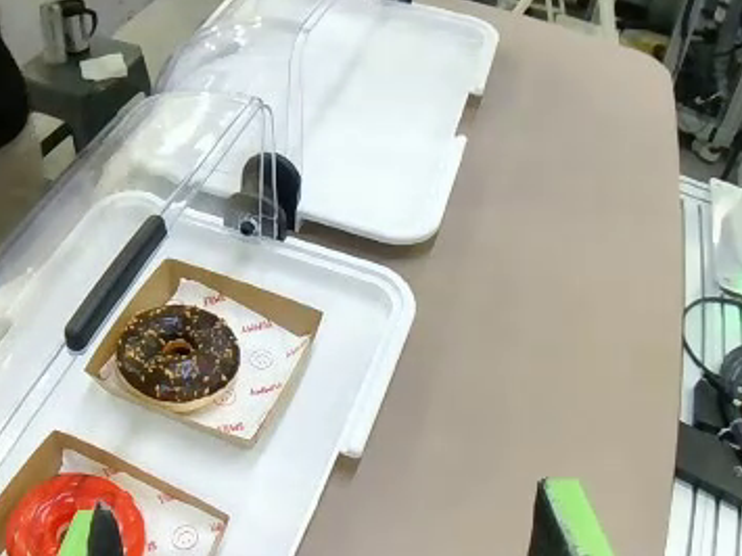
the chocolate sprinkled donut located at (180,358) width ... 9.1 cm
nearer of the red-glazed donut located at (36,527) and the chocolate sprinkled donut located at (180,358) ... the red-glazed donut
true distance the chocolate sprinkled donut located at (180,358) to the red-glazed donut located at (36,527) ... 16.6 cm
